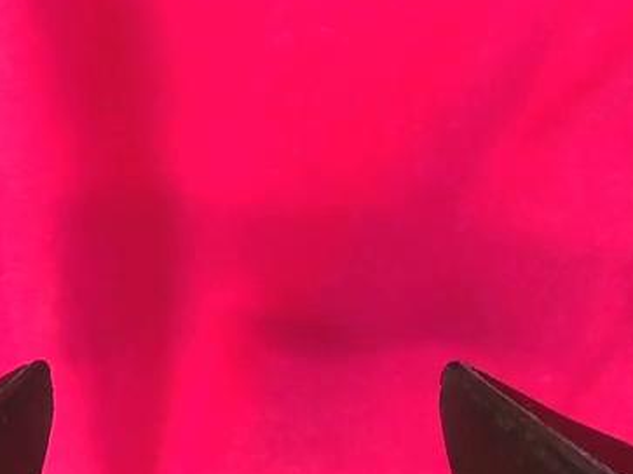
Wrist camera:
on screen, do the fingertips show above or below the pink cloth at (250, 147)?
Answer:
Below
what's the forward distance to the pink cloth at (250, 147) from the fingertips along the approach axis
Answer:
About 6.0 centimetres
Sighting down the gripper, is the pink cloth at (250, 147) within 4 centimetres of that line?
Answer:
Yes
